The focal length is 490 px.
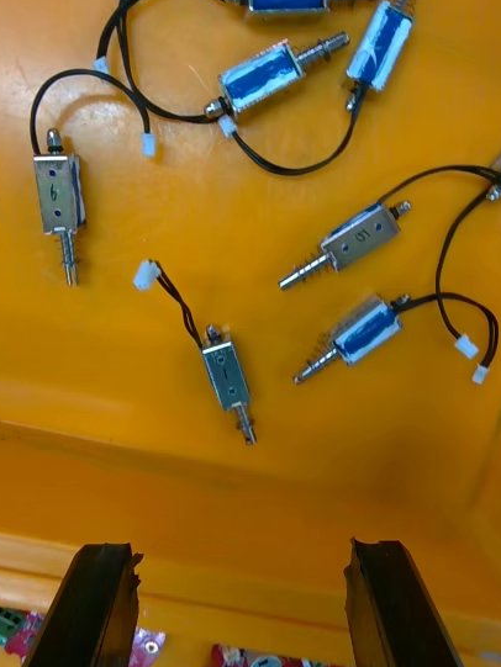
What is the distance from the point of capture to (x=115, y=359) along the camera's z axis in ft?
0.721

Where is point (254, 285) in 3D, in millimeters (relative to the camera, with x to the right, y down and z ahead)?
(2, -21, 214)

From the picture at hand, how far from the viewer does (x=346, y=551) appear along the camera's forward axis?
0.200 meters

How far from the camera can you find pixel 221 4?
0.609 ft

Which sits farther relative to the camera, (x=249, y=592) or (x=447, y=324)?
(x=447, y=324)

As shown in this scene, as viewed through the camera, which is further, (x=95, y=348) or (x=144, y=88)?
(x=95, y=348)

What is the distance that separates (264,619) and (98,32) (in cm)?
23.3

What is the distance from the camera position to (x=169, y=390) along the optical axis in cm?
22.4

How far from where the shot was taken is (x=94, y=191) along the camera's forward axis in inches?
7.92

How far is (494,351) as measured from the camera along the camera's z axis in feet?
0.722

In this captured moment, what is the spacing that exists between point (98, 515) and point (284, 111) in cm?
17.7

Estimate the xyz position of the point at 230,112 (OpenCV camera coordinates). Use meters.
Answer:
(-0.008, -0.087, 0.189)

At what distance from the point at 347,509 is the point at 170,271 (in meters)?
0.137

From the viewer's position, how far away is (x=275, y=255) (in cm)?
21.0

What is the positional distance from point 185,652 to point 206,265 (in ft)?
0.679

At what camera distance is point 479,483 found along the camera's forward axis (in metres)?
0.239

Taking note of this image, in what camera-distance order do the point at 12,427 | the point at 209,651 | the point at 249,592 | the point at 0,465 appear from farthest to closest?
the point at 209,651
the point at 12,427
the point at 0,465
the point at 249,592

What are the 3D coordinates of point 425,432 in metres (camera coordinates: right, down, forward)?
(0.084, 0.047, 0.233)

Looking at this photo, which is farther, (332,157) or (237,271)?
(237,271)

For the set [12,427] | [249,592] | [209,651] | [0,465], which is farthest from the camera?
[209,651]

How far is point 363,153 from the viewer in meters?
0.201

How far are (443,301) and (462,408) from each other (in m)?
0.054

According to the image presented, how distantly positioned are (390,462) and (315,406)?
4.8 cm
